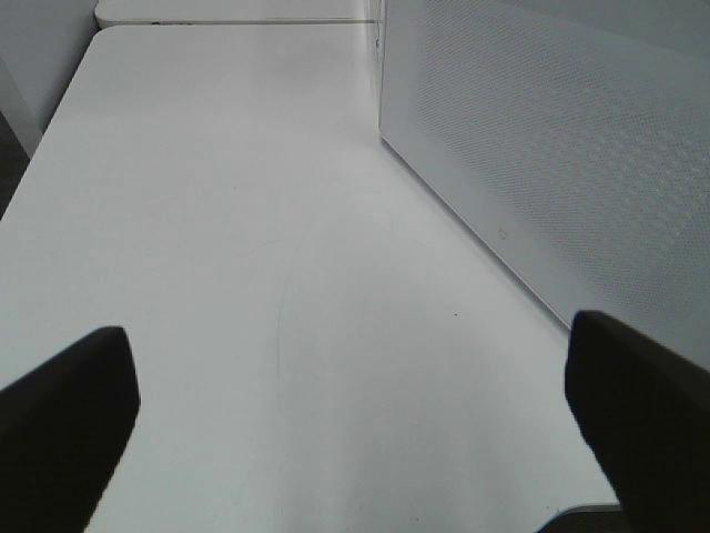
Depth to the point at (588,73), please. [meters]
0.303

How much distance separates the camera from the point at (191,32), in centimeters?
68.6

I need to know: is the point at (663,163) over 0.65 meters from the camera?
no

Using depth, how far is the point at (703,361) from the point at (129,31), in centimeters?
68.9

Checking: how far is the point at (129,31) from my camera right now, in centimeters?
68.6

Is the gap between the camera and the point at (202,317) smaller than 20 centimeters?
no

